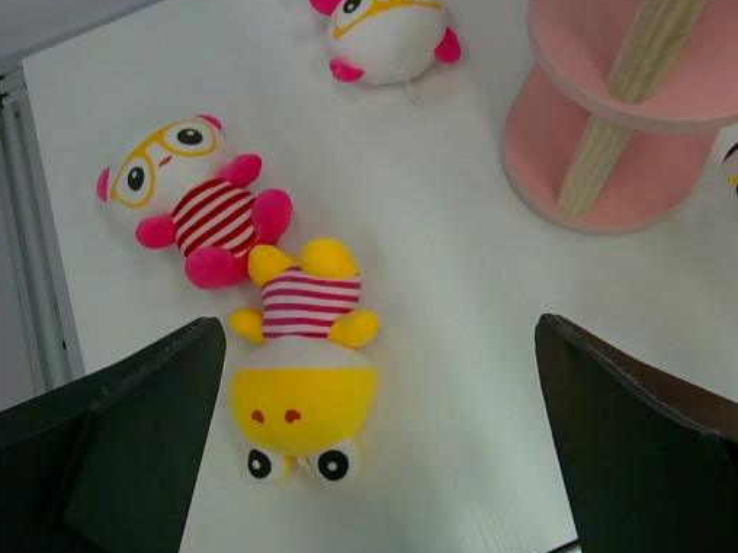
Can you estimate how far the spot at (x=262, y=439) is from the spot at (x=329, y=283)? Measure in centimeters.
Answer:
It's about 13.0 centimeters.
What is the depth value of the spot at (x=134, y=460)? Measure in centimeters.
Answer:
9.8 centimeters.
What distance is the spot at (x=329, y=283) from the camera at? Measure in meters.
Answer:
0.461 meters.
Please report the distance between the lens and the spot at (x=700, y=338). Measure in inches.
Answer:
Its depth is about 18.5 inches.
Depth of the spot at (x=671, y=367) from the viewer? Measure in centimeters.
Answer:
Roughly 46.7 centimeters from the viewpoint.
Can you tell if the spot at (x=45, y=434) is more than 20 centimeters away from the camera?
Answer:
no
